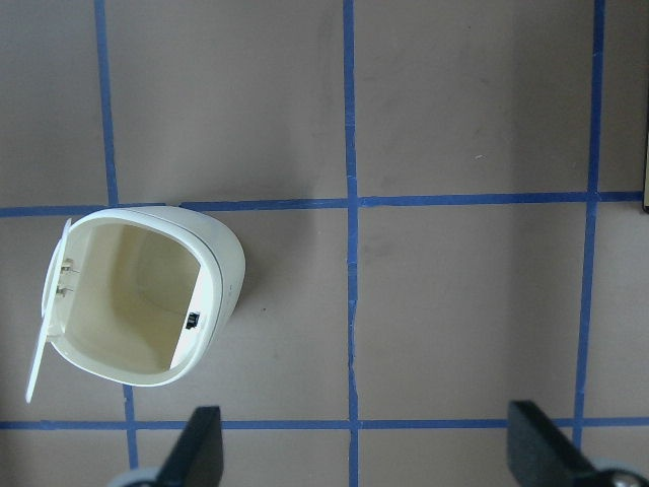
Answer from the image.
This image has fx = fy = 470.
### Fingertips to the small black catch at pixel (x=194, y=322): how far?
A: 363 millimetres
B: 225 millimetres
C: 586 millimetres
B

